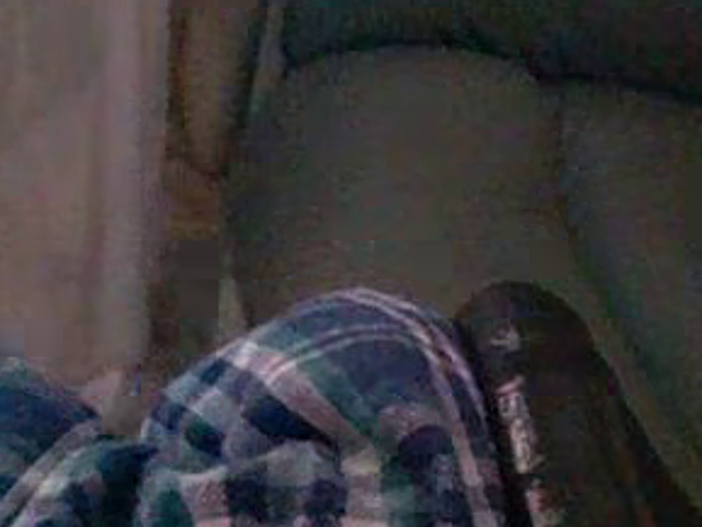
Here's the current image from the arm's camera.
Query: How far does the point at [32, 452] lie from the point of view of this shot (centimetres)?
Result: around 8.8 cm
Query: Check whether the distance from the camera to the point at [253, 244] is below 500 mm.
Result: nope
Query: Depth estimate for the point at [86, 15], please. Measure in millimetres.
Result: around 621 mm
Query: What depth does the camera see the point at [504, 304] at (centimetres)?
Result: around 8.5 cm
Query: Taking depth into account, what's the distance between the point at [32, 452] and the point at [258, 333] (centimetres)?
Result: around 2.4 cm
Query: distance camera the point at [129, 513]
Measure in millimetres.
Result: around 80 mm
